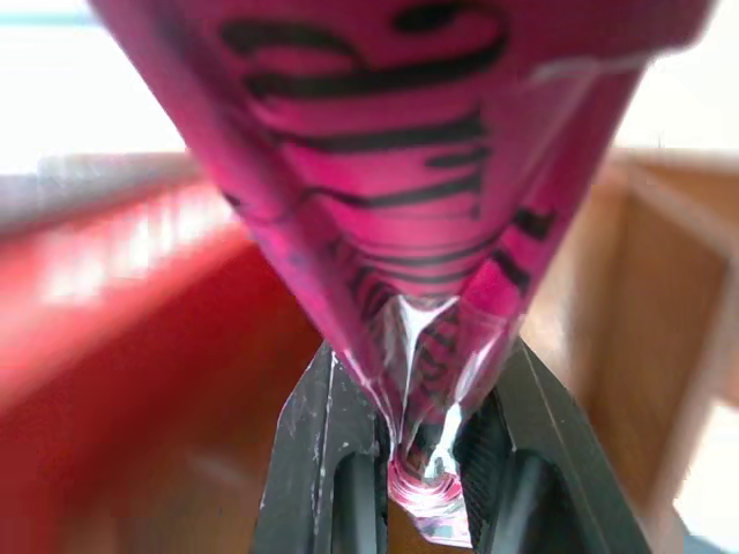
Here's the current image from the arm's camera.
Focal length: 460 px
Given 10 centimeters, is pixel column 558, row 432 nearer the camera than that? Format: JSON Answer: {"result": true}
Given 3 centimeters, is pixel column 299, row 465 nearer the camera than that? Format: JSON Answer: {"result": false}
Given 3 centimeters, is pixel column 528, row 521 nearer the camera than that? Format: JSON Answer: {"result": false}
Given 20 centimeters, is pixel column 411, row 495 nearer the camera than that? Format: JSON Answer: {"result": true}
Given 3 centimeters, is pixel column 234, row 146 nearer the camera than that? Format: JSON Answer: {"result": false}
